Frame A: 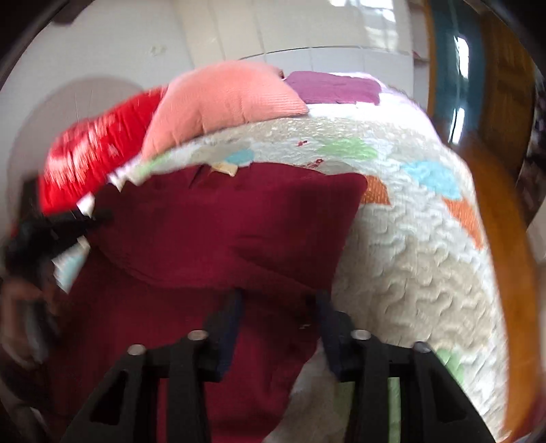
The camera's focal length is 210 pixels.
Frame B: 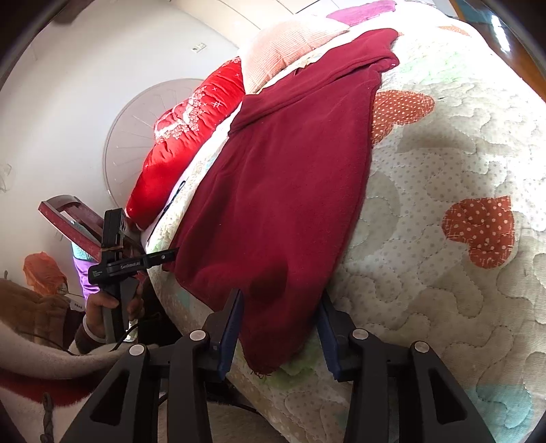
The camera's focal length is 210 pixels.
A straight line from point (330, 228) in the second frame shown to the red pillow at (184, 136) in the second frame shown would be 770 millimetres long.
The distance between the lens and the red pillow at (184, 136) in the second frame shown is 675 millimetres.
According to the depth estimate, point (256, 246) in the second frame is 174 millimetres from the camera.
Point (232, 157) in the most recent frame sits 326 millimetres from the camera.
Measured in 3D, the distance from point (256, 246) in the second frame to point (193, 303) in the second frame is 118 millimetres.
